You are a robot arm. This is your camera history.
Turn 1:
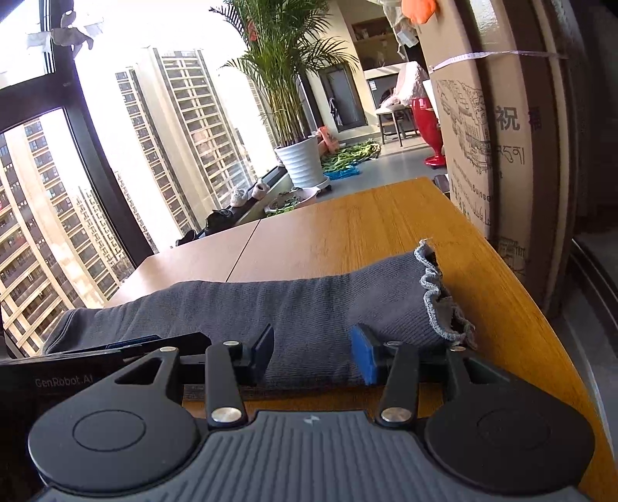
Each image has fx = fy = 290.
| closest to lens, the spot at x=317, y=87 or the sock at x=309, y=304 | the sock at x=309, y=304 |
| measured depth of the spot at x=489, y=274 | 184 millimetres |
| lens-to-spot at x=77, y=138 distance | 725 millimetres |
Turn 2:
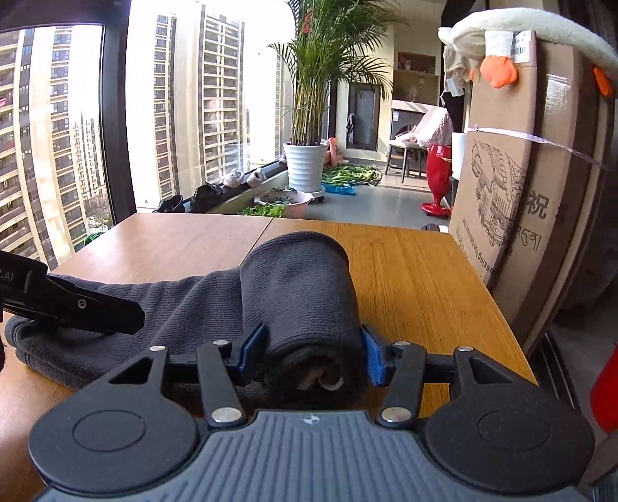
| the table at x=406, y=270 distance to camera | 372 millimetres |
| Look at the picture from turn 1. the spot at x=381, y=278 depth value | 181 millimetres |
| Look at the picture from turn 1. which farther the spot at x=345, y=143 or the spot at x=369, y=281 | the spot at x=345, y=143 |
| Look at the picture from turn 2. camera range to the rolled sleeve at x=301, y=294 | 140 millimetres |
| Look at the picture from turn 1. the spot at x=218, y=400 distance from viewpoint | 62 millimetres |
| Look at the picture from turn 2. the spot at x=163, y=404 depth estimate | 55 millimetres |
